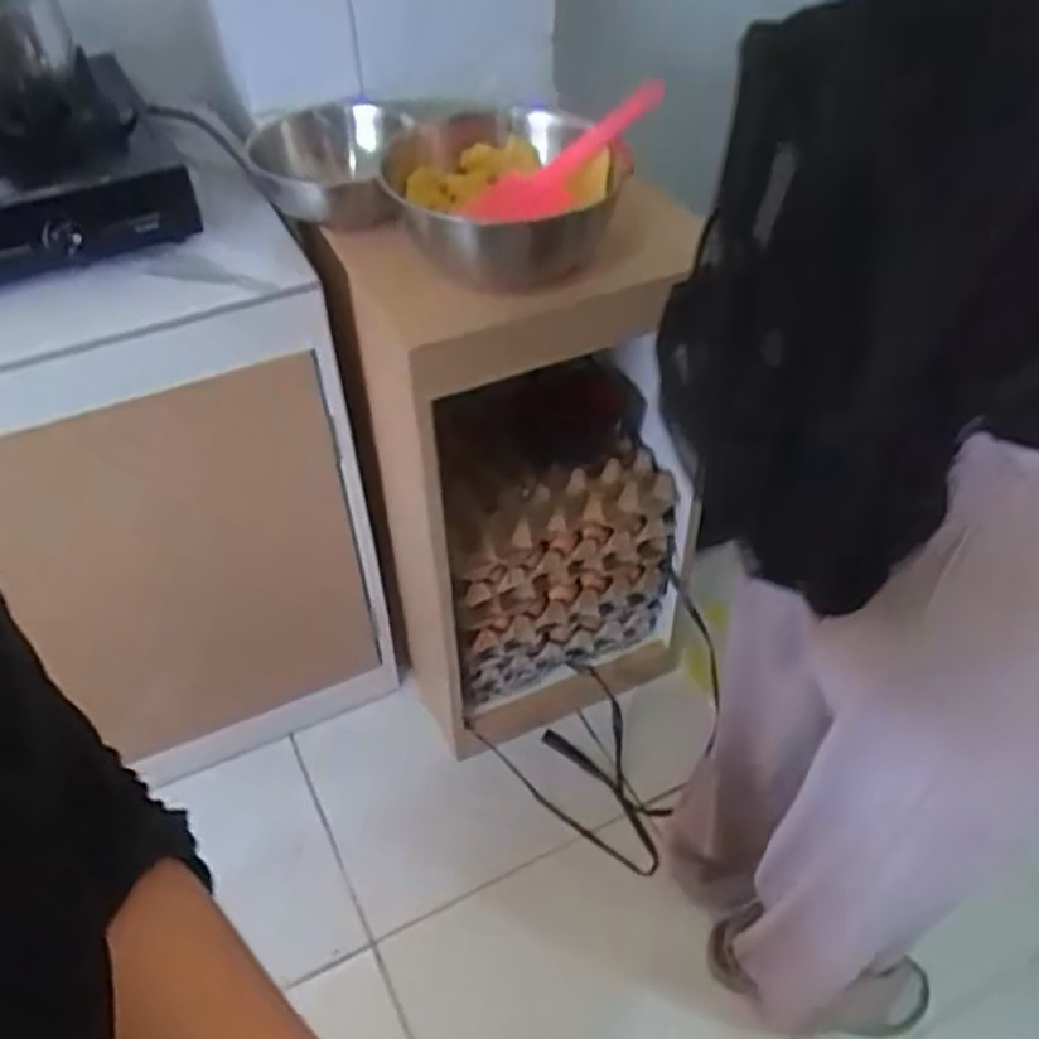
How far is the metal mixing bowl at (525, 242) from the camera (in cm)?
93.7
